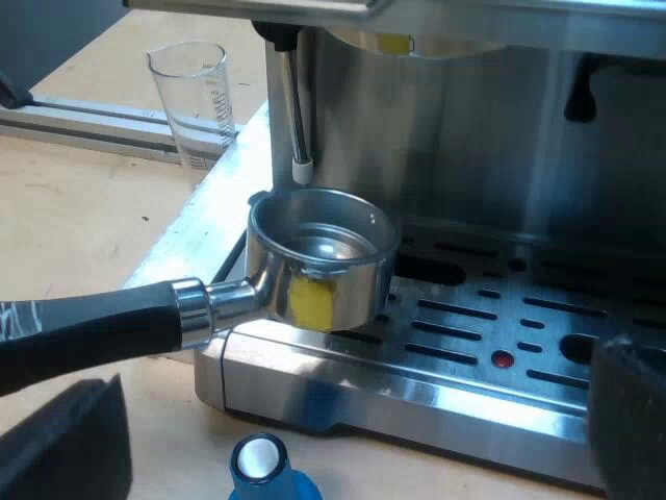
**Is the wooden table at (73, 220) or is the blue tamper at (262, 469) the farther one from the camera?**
wooden table

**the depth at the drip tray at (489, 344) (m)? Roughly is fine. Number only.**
0.32

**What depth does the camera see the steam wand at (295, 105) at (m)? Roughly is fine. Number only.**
0.35

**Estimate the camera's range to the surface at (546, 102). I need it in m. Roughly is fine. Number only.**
0.32

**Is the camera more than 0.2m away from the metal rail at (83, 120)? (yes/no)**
yes

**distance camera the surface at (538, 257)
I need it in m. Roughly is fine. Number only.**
0.37

